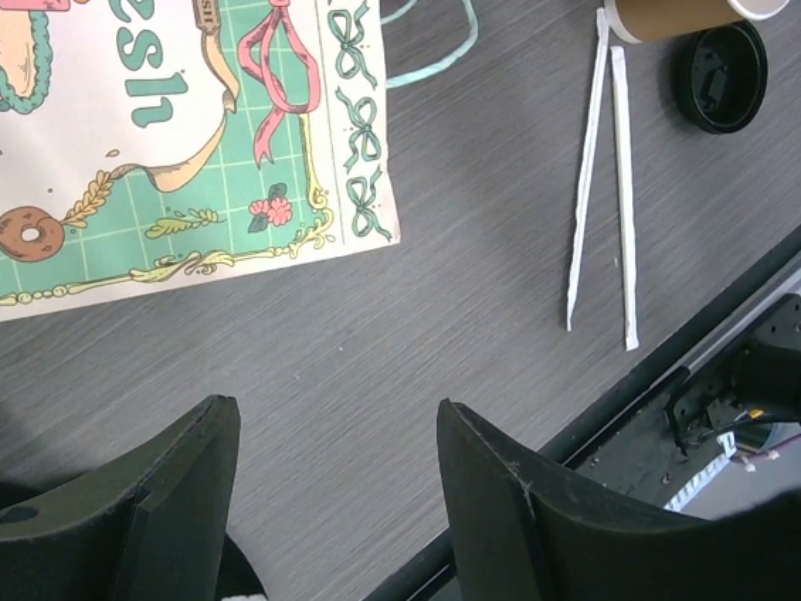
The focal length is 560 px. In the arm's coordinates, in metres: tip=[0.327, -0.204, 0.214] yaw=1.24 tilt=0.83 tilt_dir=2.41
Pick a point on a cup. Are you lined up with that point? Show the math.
Cup: at (638, 17)
Going straight down, the gripper lands at: (207, 329)
Error right in the picture ≈ 0.304 m
Error up in the picture ≈ 0.214 m
Picture right, in the arm's axes = (cos(yaw), sin(yaw)) = (cos(1.24), sin(1.24)) = (0.325, 0.946)
Picture up, in the arm's axes = (-sin(yaw), cos(yaw)) = (-0.946, 0.325)
Move = error right * picture right + error up * picture up = 0.304 * (0.325, 0.946) + 0.214 * (-0.946, 0.325) = (-0.104, 0.357) m
Target = tip + move = (0.327, -0.204) + (-0.104, 0.357) = (0.223, 0.153) m
Length of the move = sqrt((-0.104)^2 + 0.357^2) = 0.372 m
Lined up (within 0.02 m)? 0.372 >= 0.02, so no
